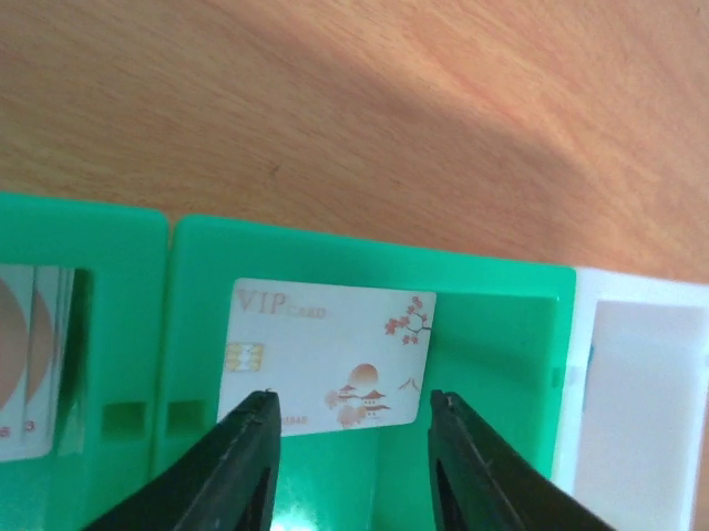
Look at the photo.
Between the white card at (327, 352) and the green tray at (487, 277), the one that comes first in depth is the green tray.
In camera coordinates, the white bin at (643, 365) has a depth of 21.8 centimeters.
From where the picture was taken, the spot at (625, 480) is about 22.0 centimeters away.
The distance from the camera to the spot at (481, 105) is 21.8 centimeters.
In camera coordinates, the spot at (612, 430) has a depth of 22.7 centimeters.
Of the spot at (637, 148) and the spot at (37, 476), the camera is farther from the spot at (637, 148).
